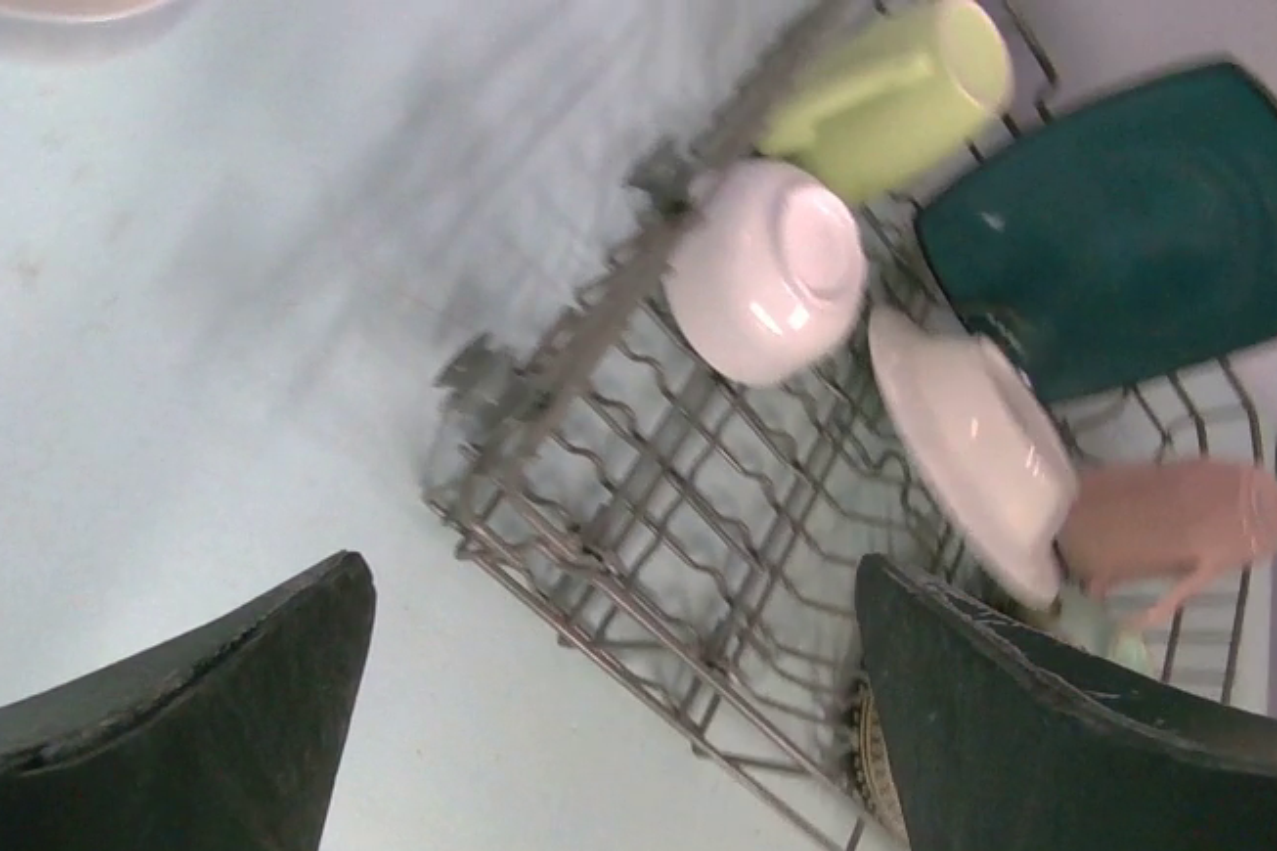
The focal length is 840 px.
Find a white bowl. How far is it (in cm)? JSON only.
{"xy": [767, 278], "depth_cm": 37.6}
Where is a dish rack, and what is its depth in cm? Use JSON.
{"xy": [673, 499], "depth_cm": 39.8}
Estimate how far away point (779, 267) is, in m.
0.375
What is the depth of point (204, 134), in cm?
30.3
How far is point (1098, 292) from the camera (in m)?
0.489
